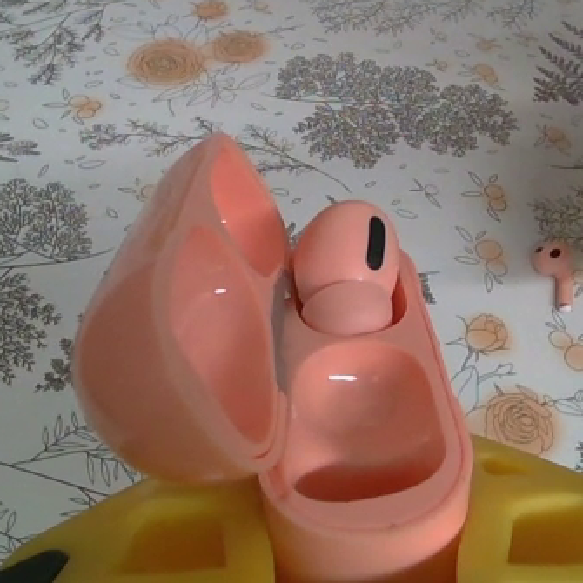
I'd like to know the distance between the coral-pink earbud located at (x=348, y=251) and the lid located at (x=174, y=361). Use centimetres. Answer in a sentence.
The coral-pink earbud located at (x=348, y=251) and the lid located at (x=174, y=361) sit about 3.9 centimetres from each other.
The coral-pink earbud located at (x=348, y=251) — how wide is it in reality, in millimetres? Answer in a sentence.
From the image, the width of the coral-pink earbud located at (x=348, y=251) is estimated at 14 millimetres.
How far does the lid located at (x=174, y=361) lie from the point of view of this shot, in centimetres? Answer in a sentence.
Looking through the camera, the lid located at (x=174, y=361) is about 5.3 centimetres away.
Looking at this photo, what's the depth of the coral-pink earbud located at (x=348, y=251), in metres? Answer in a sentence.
The coral-pink earbud located at (x=348, y=251) appears at a camera distance of 0.089 metres.
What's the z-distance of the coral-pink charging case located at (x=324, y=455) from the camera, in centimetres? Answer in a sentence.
The coral-pink charging case located at (x=324, y=455) lies at roughly 7.0 centimetres from the camera.
